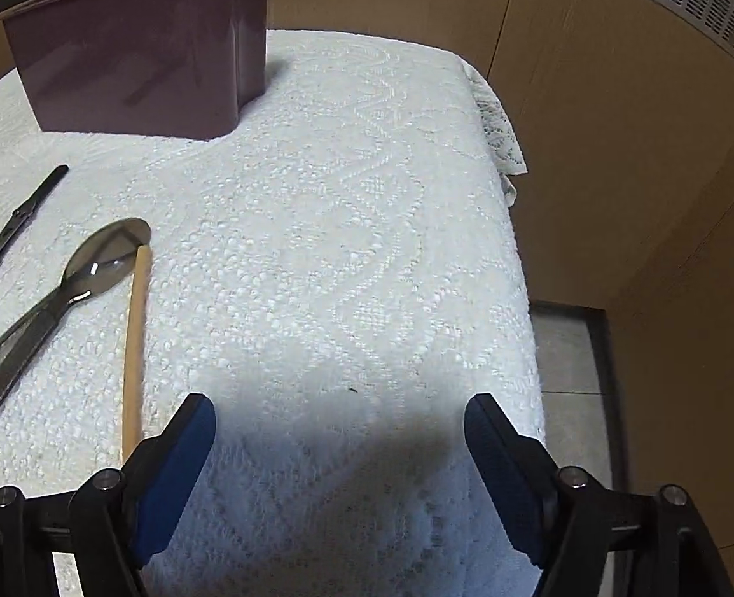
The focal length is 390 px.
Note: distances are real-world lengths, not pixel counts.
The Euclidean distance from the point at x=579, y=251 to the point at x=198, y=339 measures 62.2cm.
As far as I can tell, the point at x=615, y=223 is 52.1cm from the camera.
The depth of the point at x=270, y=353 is 13.7cm.
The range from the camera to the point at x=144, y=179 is 18.1cm.
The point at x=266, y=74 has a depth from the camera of 25.9cm.
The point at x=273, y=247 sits 16.4cm from the camera.
